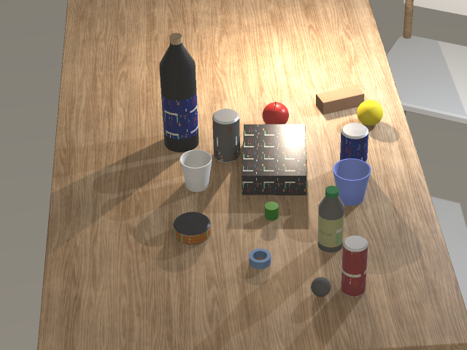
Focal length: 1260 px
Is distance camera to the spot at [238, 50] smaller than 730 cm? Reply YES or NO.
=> YES
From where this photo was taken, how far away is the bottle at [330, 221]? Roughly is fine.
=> 279 cm or so.
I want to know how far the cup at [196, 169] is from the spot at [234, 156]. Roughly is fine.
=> That's roughly 17 cm.
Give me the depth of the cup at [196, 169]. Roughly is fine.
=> I'd say 299 cm.
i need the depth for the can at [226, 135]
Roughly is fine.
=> It's roughly 308 cm from the lens.
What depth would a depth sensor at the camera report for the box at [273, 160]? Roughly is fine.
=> Roughly 304 cm from the viewpoint.
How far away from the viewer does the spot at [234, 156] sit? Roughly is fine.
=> That's 313 cm.
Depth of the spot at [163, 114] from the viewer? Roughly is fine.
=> Estimated at 314 cm.
